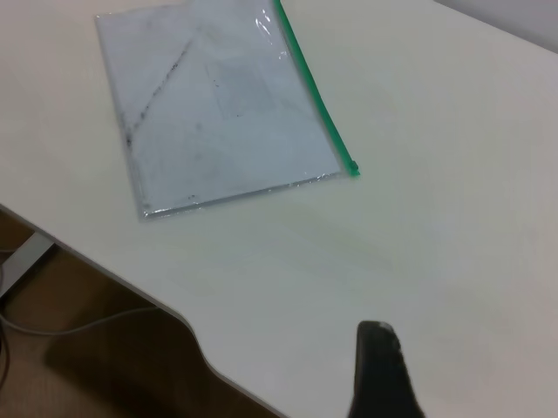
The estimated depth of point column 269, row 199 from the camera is 56 cm.
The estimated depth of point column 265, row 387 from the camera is 45 cm.
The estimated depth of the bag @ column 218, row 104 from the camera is 62 cm.
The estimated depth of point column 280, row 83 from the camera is 65 cm.
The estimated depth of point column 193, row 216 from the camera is 54 cm.
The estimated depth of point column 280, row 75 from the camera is 65 cm.
